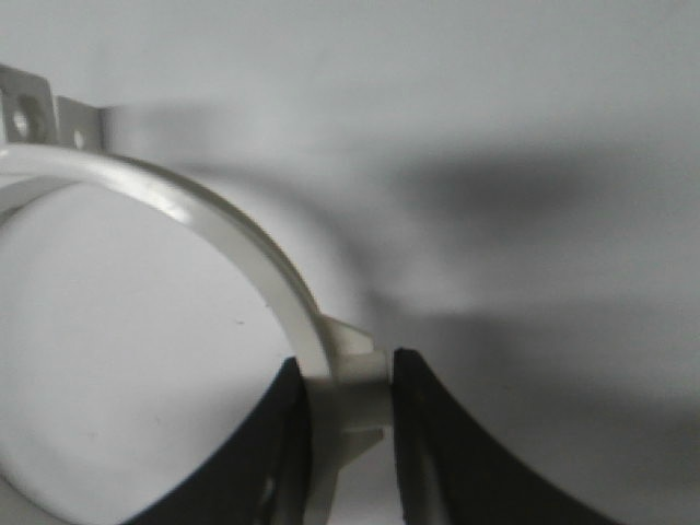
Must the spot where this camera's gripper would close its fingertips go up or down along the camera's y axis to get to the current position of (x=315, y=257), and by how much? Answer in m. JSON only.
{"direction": "up", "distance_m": 0.030}

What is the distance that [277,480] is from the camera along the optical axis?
0.233ft

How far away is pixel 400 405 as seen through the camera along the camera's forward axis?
0.307 feet

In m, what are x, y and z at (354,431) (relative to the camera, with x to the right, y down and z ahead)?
(0.002, 0.033, 0.099)

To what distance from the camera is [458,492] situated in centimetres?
6.5

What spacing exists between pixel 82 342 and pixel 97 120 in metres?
0.069

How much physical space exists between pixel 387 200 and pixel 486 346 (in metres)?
0.051

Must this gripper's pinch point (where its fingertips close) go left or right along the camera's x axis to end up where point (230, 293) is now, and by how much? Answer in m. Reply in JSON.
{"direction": "left", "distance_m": 0.038}

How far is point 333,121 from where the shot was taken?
16.1 cm

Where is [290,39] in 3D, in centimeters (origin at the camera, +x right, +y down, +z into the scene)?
(-1.7, -6.3, 16.2)

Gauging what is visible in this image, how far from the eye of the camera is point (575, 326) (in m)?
0.152

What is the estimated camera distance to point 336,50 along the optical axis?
0.526ft

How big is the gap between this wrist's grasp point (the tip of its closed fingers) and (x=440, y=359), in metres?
0.048

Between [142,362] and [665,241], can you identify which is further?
[142,362]

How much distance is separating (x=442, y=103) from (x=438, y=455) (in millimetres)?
109

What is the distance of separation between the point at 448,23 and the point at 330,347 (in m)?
0.102

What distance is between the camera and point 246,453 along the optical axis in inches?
3.00

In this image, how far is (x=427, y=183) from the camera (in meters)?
0.157

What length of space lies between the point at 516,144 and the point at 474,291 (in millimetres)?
43

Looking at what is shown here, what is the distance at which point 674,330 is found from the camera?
0.150 meters

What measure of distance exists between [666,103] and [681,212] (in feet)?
0.099

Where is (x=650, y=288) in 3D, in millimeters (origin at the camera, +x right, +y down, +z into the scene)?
(84, 11, 150)

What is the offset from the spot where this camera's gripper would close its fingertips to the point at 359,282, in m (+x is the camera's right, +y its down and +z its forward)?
(0.001, -0.022, 0.044)
